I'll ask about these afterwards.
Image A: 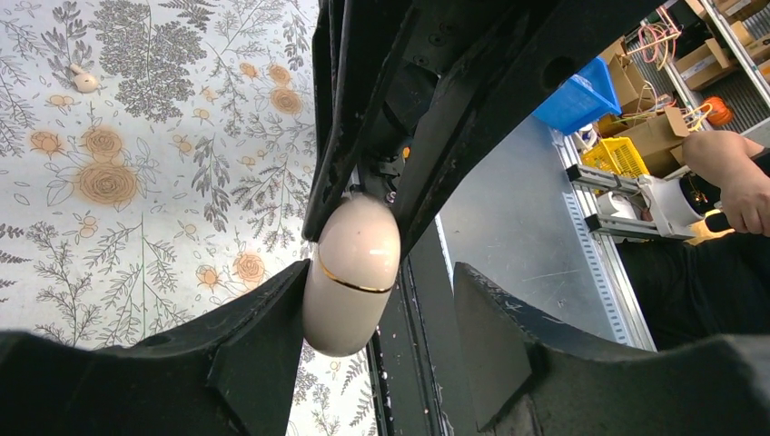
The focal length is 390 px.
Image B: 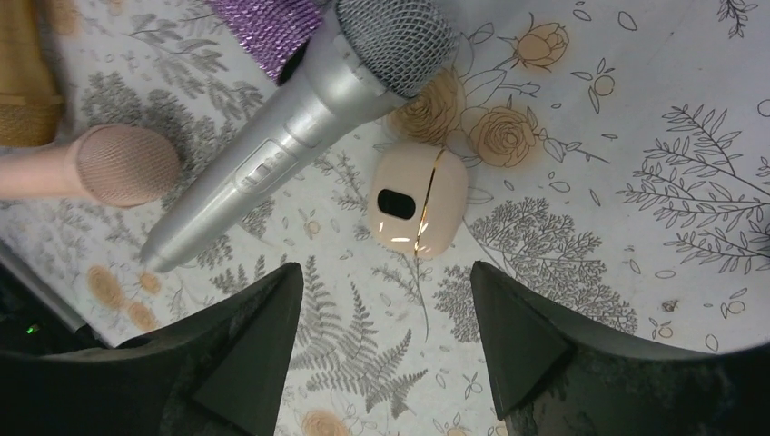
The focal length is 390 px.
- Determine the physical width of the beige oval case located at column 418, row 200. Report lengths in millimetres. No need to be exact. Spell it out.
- forty-four millimetres
